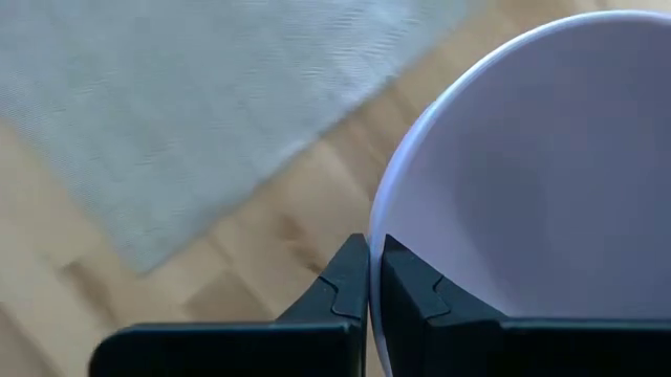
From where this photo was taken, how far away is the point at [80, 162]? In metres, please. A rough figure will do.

0.21

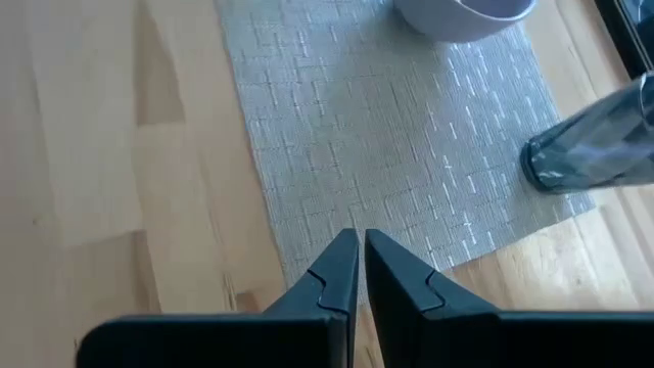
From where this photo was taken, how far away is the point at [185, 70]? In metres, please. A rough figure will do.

0.25

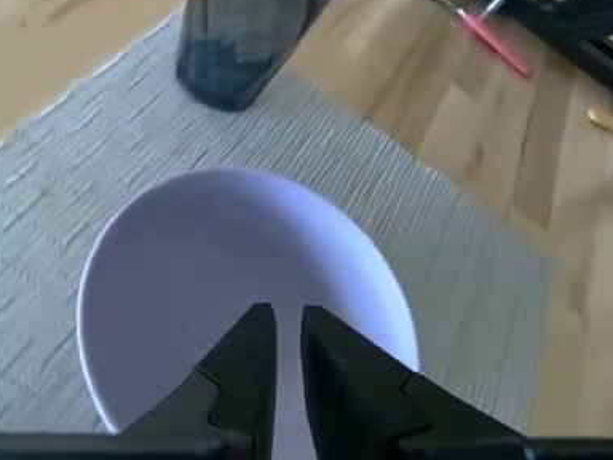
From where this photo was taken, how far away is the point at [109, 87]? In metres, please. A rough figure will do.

0.34

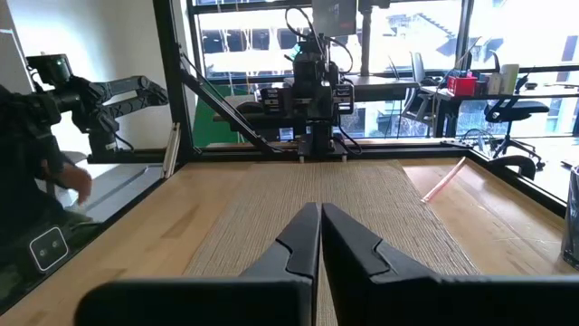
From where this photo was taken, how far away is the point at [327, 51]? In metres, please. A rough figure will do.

0.63

